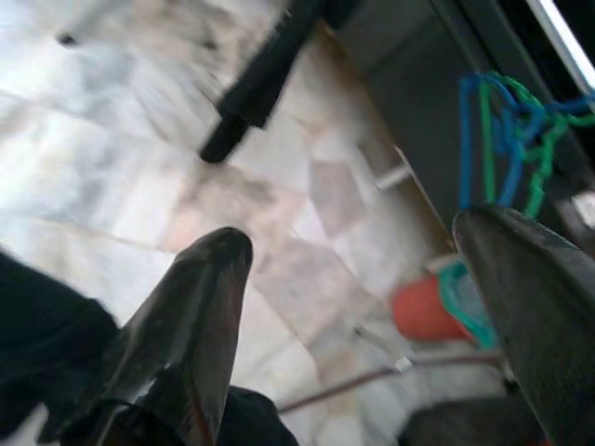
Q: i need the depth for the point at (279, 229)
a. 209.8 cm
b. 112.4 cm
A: b.
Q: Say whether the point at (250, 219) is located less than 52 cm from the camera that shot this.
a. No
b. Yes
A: a.
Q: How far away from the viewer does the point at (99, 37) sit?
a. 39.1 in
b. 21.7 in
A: a.
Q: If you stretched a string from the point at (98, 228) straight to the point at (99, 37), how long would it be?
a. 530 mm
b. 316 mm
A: a.
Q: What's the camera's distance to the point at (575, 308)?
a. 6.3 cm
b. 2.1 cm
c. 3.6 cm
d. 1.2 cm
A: a.
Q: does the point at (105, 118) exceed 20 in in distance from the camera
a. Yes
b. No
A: a.
